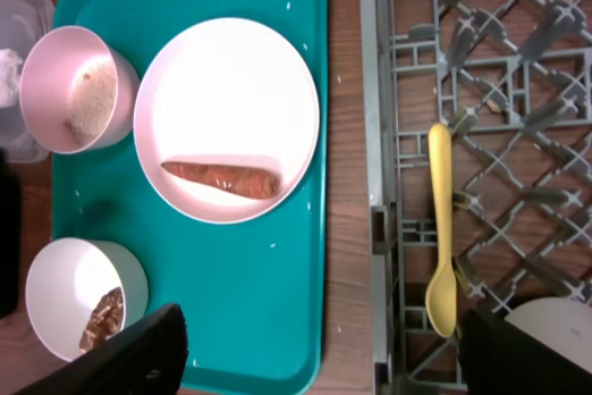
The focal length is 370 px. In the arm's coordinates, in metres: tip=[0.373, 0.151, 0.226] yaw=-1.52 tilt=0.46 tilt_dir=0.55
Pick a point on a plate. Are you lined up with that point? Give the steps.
Plate: pixel (226, 111)
Going straight down, the gripper lands at: (372, 240)
Offset right in the image ≈ -0.150 m
Offset up in the image ≈ 0.101 m
Image right, in the arm's axes = (cos(yaw), sin(yaw)) = (cos(-1.52), sin(-1.52)) = (0.051, -0.999)
Image up, in the arm's axes = (-sin(yaw), cos(yaw)) = (0.999, 0.051)
Move = offset right * image right + offset up * image up = -0.150 * (0.051, -0.999) + 0.101 * (0.999, 0.051) = (0.093, 0.155) m
Target = tip + move = (0.373, 0.151) + (0.093, 0.155) = (0.466, 0.306) m
Distance to move = sqrt(0.093^2 + 0.155^2) = 0.181 m
Lined up (within 0.02 m)? 0.181 >= 0.02, so no
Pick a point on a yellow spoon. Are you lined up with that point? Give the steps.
Yellow spoon: pixel (442, 285)
Going straight down, the gripper lands at: (372, 240)
Offset right in the image ≈ 0.046 m
Offset up in the image ≈ -0.039 m
Image right, in the arm's axes = (cos(yaw), sin(yaw)) = (cos(-1.52), sin(-1.52)) = (0.051, -0.999)
Image up, in the arm's axes = (-sin(yaw), cos(yaw)) = (0.999, 0.051)
Move = offset right * image right + offset up * image up = 0.046 * (0.051, -0.999) + (-0.039) * (0.999, 0.051) = (-0.037, -0.048) m
Target = tip + move = (0.373, 0.151) + (-0.037, -0.048) = (0.336, 0.103) m
Distance to move = sqrt((-0.037)^2 + (-0.048)^2) = 0.061 m
Lined up (within 0.02 m)? 0.061 >= 0.02, so no
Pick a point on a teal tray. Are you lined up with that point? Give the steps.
Teal tray: pixel (238, 271)
Going straight down, the gripper lands at: (372, 240)
Offset right in the image ≈ -0.138 m
Offset up in the image ≈ -0.053 m
Image right, in the arm's axes = (cos(yaw), sin(yaw)) = (cos(-1.52), sin(-1.52)) = (0.051, -0.999)
Image up, in the arm's axes = (-sin(yaw), cos(yaw)) = (0.999, 0.051)
Move = offset right * image right + offset up * image up = -0.138 * (0.051, -0.999) + (-0.053) * (0.999, 0.051) = (-0.060, 0.135) m
Target = tip + move = (0.373, 0.151) + (-0.060, 0.135) = (0.313, 0.286) m
Distance to move = sqrt((-0.060)^2 + 0.135^2) = 0.148 m
Lined up (within 0.02 m)? 0.148 >= 0.02, so no
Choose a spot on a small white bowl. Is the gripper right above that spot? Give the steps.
Small white bowl: pixel (82, 268)
Going straight down, the gripper lands at: (372, 240)
Offset right in the image ≈ -0.309 m
Offset up in the image ≈ -0.057 m
Image right, in the arm's axes = (cos(yaw), sin(yaw)) = (cos(-1.52), sin(-1.52)) = (0.051, -0.999)
Image up, in the arm's axes = (-sin(yaw), cos(yaw)) = (0.999, 0.051)
Move = offset right * image right + offset up * image up = -0.309 * (0.051, -0.999) + (-0.057) * (0.999, 0.051) = (-0.073, 0.306) m
Target = tip + move = (0.373, 0.151) + (-0.073, 0.306) = (0.300, 0.457) m
Distance to move = sqrt((-0.073)^2 + 0.306^2) = 0.315 m
Lined up (within 0.02 m)? 0.315 >= 0.02, so no
